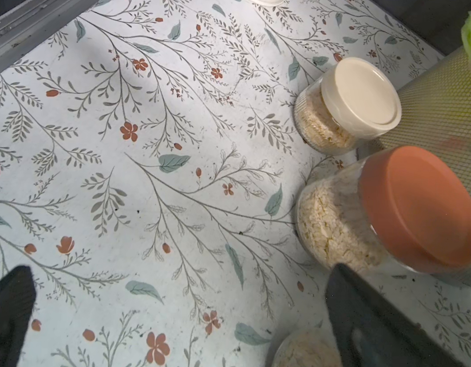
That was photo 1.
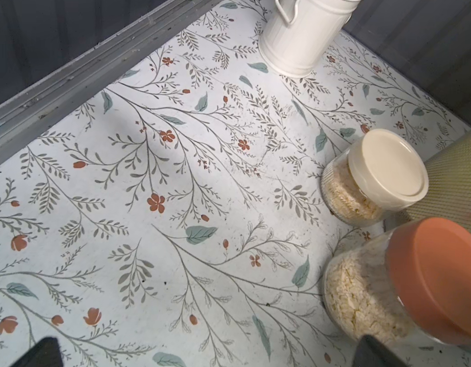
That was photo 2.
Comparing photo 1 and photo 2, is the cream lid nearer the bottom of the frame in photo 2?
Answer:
yes
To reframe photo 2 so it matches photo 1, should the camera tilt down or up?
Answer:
down
